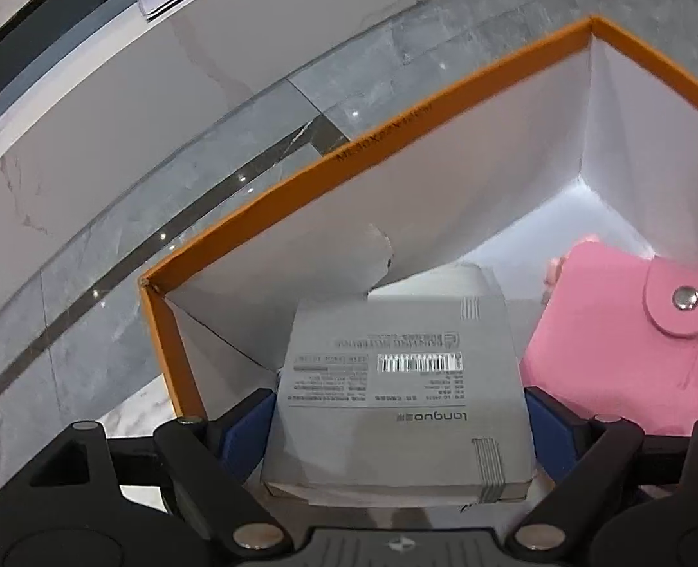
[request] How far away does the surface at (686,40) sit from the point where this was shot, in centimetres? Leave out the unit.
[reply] 80.2
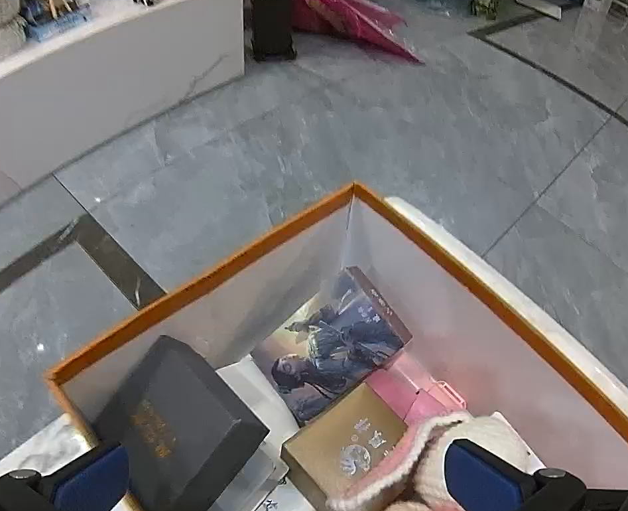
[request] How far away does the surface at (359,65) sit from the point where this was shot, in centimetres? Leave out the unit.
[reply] 149.9
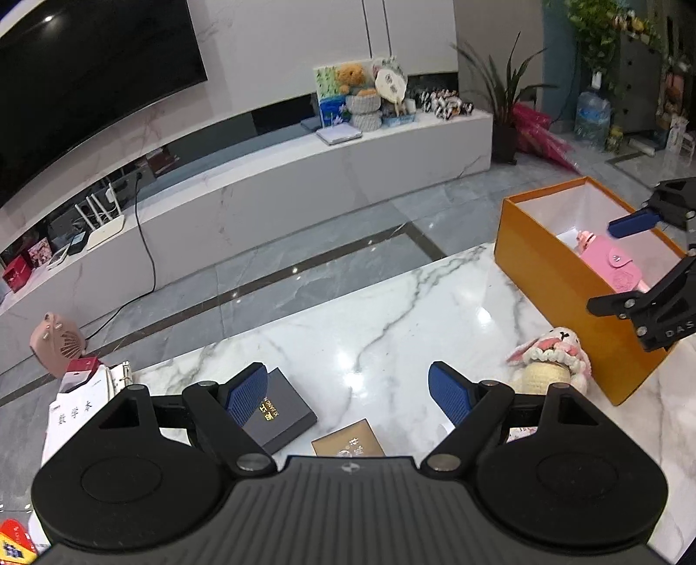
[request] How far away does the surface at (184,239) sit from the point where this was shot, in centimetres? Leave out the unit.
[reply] 113.8
